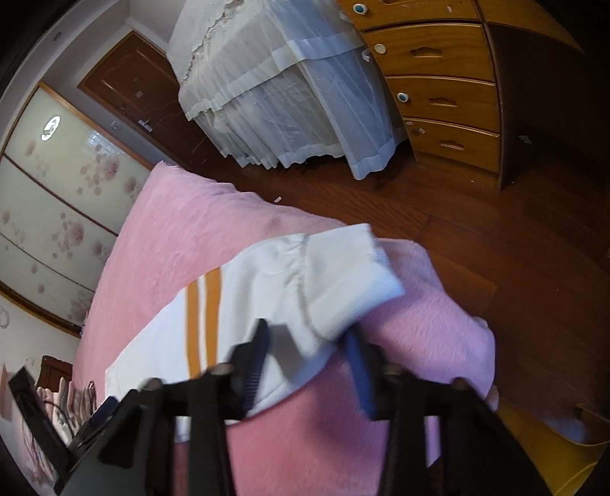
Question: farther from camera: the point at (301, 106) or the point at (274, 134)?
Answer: point at (274, 134)

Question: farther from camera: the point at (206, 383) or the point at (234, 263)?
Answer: point at (234, 263)

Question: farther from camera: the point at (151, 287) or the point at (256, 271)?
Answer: point at (151, 287)

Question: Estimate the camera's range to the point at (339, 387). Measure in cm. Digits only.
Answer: 11.0

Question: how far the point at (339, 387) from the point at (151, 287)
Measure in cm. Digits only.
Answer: 33.7

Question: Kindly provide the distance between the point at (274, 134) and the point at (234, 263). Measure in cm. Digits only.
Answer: 97.2

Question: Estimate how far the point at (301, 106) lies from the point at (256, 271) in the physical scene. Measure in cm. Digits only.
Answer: 80.8

